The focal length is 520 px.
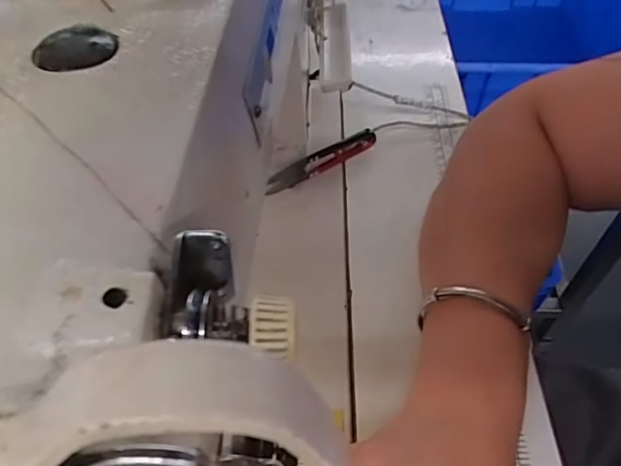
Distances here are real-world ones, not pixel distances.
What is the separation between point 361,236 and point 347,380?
0.362ft

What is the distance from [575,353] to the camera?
3.349ft

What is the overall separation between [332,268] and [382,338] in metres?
0.060

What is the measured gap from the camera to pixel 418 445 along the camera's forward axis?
22.7 cm

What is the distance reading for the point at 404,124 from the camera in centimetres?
44.4

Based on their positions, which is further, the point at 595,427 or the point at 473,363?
the point at 595,427

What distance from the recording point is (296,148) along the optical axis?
0.390 metres

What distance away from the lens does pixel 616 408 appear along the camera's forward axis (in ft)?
1.474

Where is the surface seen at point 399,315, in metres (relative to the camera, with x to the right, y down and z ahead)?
(0.058, 0.054, 0.341)

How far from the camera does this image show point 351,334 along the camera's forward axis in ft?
1.098

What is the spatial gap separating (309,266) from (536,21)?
3.083 ft

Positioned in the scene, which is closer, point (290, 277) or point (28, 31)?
point (28, 31)

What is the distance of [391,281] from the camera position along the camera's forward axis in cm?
35.4

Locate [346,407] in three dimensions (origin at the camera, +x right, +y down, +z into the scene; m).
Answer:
(0.021, 0.102, 0.304)

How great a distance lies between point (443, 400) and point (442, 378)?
0.055 ft

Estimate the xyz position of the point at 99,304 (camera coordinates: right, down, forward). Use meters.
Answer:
(-0.037, 0.013, 0.092)

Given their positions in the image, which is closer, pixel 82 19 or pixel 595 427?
pixel 82 19

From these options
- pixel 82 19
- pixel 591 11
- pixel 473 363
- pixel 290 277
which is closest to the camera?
pixel 82 19

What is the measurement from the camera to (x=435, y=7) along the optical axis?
1.931 ft

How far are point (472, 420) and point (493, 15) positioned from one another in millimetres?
978

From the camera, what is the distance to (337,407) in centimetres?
30.2

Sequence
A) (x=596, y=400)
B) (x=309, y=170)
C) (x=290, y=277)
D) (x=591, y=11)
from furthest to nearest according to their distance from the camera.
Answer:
(x=591, y=11), (x=596, y=400), (x=309, y=170), (x=290, y=277)

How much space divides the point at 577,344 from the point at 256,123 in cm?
103.4
